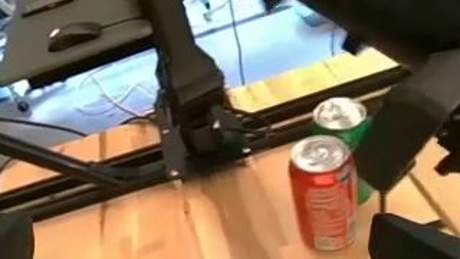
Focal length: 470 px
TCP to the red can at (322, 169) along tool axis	31.9 cm
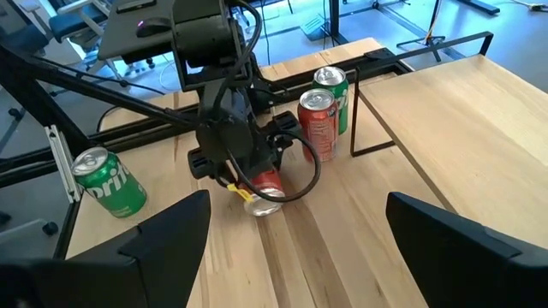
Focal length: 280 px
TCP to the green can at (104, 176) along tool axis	27.4 cm
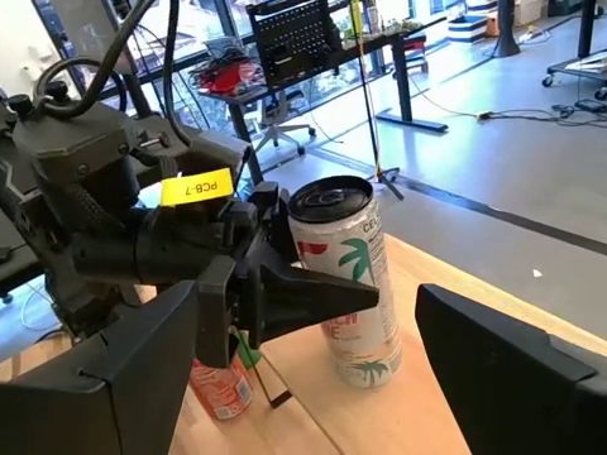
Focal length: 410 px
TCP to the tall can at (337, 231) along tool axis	12.1 cm
